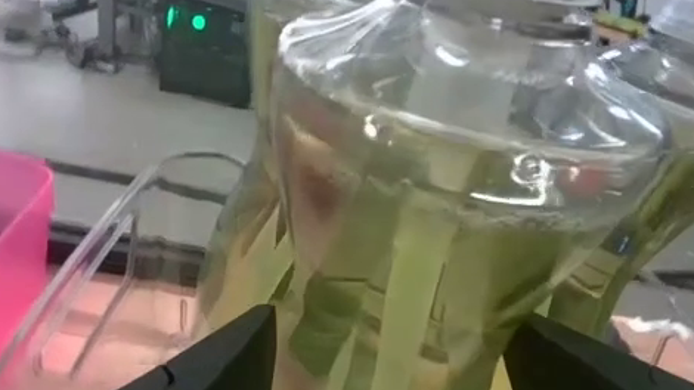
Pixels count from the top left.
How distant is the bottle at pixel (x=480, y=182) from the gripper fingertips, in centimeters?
3.8
